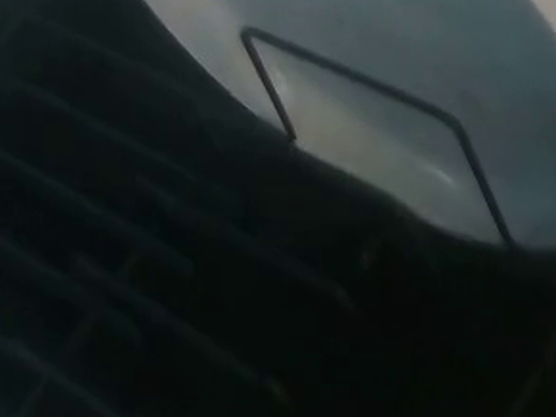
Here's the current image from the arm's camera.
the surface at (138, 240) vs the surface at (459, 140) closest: The surface at (459, 140).
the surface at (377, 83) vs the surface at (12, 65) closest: The surface at (377, 83).
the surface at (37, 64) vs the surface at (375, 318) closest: The surface at (375, 318).
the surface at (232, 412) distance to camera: 40.3cm.
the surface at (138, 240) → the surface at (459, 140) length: 13.8cm.
